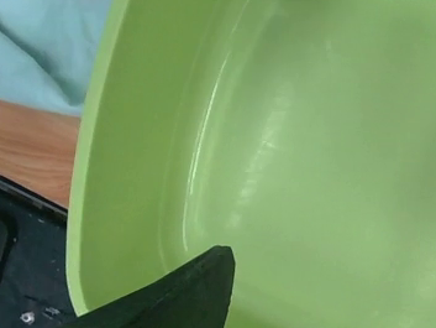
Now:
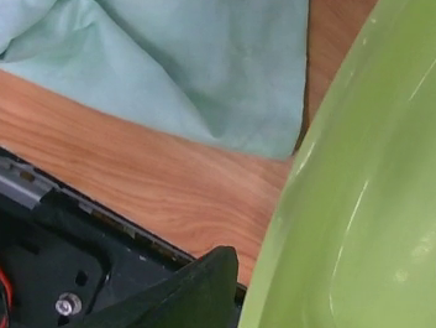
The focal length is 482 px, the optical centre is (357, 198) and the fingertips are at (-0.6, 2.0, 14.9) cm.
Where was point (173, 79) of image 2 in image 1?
[44, 69]
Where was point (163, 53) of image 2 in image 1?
[38, 51]
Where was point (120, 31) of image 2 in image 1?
[1, 35]
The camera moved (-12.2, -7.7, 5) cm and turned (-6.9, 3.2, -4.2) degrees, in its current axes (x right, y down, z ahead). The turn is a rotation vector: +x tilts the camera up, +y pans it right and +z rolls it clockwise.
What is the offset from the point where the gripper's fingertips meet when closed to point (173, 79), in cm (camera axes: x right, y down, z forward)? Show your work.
In image 1: (44, 69)
Lens distortion: small
Without the rotation = (44, 69) rotated by (6.9, -3.2, 4.2) degrees = (2, -28)
Disparity in x = 2 - 173 = -171 px
Pixels from centre = 2 - 357 = -355 px
Depth = (focal length * move right - pixels from centre * move ahead) / disparity = (482 * (-12.2) - (-355) * 5) / (-171) = (-5880.4 - (-1775)) / (-171) = -4105.4 / (-171) = 24.0 cm
Right of the camera = (x - centre x) * depth / focal length = (173 - 357) * 24.0 / 482 = -9.2 cm
Down from the camera = (y - centre y) * depth / focal length = (79 - 198) * 24.0 / 482 = -5.9 cm
From the fingertips = (right, down, depth) - fingertips = (-9.2, -5.9, 24.0) - (-0.6, 2.0, 14.9) = (-8.6, -7.9, 9.1) cm
Between the fingers? no
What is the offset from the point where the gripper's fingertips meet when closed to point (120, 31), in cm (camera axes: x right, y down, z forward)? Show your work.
In image 1: (1, 35)
Lens distortion: small
Without the rotation = (1, 35) rotated by (6.9, -3.2, 4.2) degrees = (-47, -72)
Disparity in x = -47 - 120 = -167 px
Pixels from centre = -47 - 357 = -404 px
Depth = (focal length * move right - pixels from centre * move ahead) / disparity = (482 * (-12.2) - (-404) * 5) / (-167) = (-5880.4 - (-2020)) / (-167) = -3860.4 / (-167) = 23.1 cm
Right of the camera: about -11.5 cm
Down from the camera: about -8.1 cm
From the fingertips = (right, down, depth) - fingertips = (-11.5, -8.1, 23.1) - (-0.6, 2.0, 14.9) = (-10.9, -10.1, 8.2) cm
Between the fingers? no
